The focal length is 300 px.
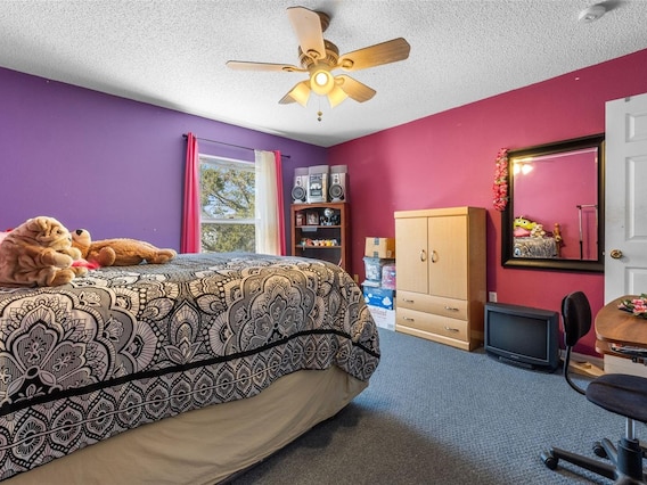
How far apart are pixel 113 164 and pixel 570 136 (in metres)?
4.13

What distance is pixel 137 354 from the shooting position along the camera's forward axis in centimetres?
106

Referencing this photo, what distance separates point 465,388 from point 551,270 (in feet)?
4.74

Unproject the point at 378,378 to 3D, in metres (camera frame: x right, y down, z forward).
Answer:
(0.43, 1.06, 2.31)

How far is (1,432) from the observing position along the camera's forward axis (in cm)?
84

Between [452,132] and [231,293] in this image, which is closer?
[231,293]

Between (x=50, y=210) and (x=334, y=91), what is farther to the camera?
(x=50, y=210)

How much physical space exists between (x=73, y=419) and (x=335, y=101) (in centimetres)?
221

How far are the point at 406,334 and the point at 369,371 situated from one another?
66.0 inches

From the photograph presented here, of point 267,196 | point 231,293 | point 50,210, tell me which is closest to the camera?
point 231,293

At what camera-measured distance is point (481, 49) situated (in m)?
2.18

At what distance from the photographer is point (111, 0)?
1.70 metres

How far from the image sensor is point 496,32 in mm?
1996

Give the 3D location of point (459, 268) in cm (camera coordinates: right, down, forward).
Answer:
(131, 25, 287)

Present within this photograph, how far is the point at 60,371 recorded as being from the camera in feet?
3.05

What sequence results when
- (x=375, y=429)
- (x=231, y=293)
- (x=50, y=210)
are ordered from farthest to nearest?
1. (x=50, y=210)
2. (x=375, y=429)
3. (x=231, y=293)

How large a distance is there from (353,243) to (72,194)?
324cm

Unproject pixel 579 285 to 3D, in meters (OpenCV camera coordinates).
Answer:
(2.19, 0.37, 2.56)

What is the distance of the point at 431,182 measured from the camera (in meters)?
3.53

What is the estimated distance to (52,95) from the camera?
2543 millimetres

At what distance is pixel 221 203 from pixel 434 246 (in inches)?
99.9

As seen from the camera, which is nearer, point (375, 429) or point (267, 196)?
point (375, 429)

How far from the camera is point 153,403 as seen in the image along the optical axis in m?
1.10
